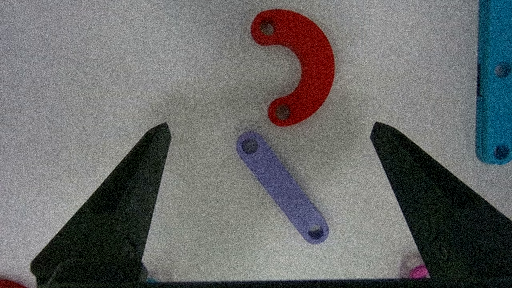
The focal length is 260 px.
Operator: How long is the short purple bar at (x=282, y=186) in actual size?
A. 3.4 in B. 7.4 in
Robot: A. 3.4 in
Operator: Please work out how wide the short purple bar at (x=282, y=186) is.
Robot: 0.7 in.
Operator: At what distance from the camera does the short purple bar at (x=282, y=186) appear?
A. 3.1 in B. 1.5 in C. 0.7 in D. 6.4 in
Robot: D. 6.4 in
